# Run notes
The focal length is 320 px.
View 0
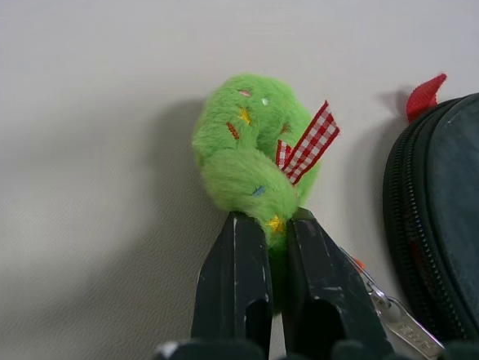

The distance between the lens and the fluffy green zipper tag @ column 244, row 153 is 10 cm.
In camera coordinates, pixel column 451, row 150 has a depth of 14 cm.
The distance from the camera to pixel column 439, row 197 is 12 cm.
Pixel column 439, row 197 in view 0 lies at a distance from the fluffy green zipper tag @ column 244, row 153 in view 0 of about 8 cm.
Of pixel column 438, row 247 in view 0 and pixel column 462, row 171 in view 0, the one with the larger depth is pixel column 462, row 171 in view 0.
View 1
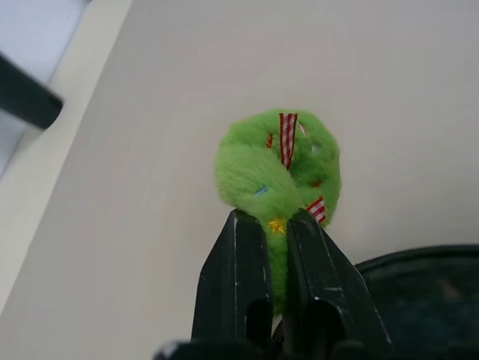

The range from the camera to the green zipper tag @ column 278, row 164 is 10 cm.
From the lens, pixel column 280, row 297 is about 7 cm away.
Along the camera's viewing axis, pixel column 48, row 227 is 38 cm out.
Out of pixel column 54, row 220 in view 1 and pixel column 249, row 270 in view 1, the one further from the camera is pixel column 54, row 220 in view 1.
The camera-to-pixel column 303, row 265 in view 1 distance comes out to 7 cm.
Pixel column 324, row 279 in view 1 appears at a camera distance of 6 cm.
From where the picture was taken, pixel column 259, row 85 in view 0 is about 11 cm away.
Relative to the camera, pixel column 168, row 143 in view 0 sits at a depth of 13 cm.
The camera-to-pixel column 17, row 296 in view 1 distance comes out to 35 cm.
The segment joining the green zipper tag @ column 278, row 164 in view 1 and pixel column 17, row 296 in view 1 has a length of 39 cm.
